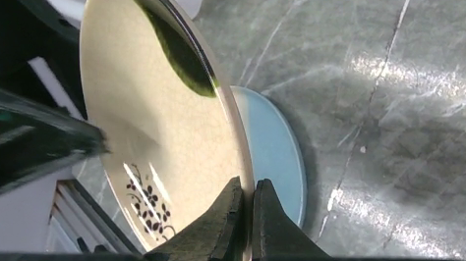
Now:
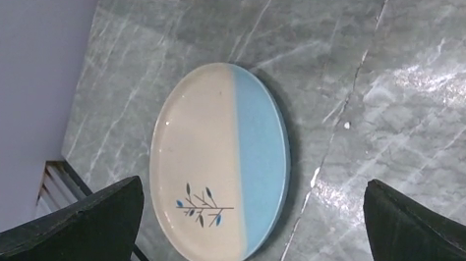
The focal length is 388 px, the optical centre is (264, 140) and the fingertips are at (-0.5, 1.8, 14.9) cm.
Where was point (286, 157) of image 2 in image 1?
[302, 180]
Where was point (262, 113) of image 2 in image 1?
[275, 136]
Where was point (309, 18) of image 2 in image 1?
[320, 41]
